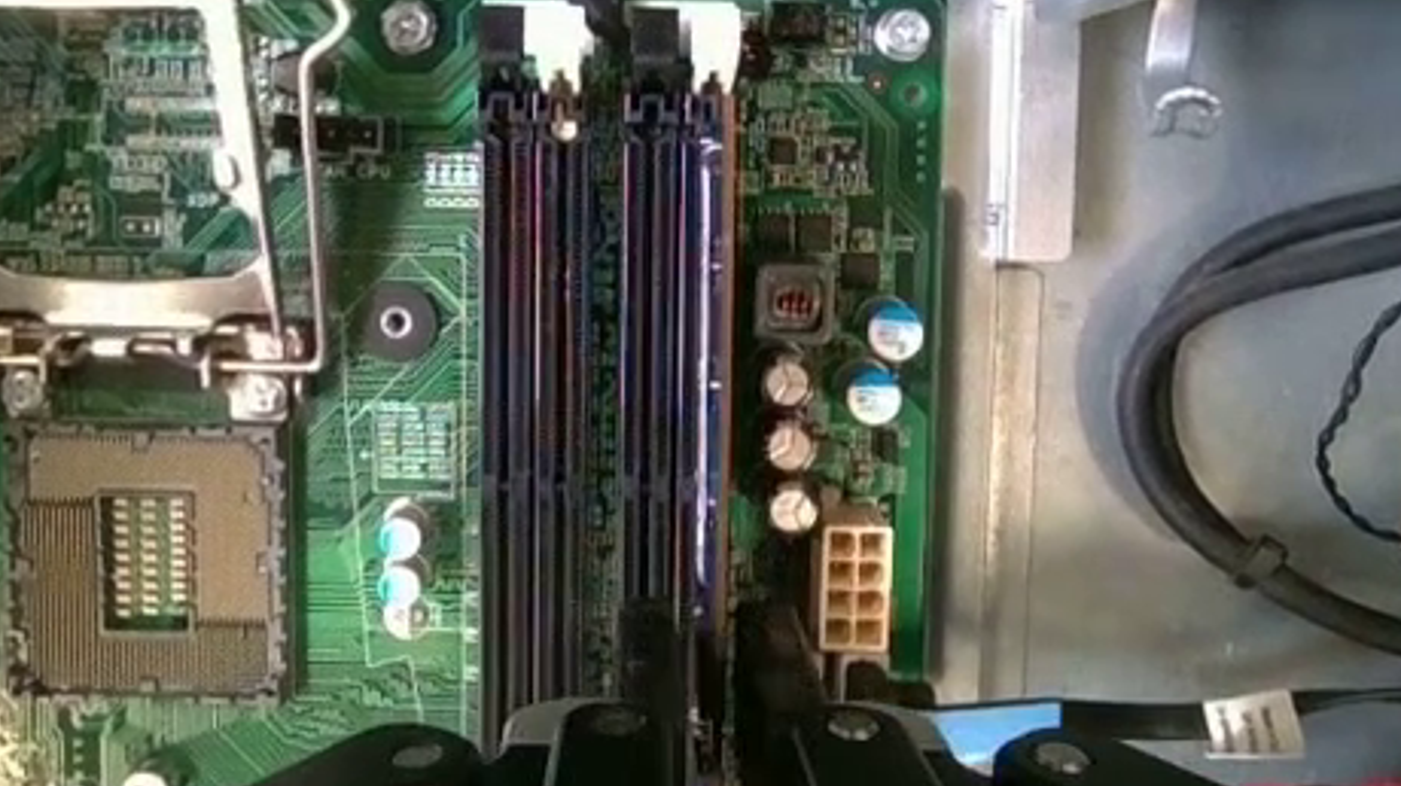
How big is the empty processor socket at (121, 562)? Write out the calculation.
True span ≈ 4.0 cm
Edge pixels: (16, 562), (281, 562)
Apparent span = 281 − 16 = 265 px
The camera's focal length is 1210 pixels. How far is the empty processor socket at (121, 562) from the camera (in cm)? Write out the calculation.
Distance from the camera = focal length × true span / apparent span = 1210 × 4.0 / 265 = 18.3 cm
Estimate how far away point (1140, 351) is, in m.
0.189
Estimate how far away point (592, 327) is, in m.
0.176
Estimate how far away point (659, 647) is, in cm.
15.0
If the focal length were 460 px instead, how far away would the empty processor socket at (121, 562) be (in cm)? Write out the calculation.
Distance from the camera = focal length × true span / apparent span = 460 × 4.0 / 265 = 6.9 cm
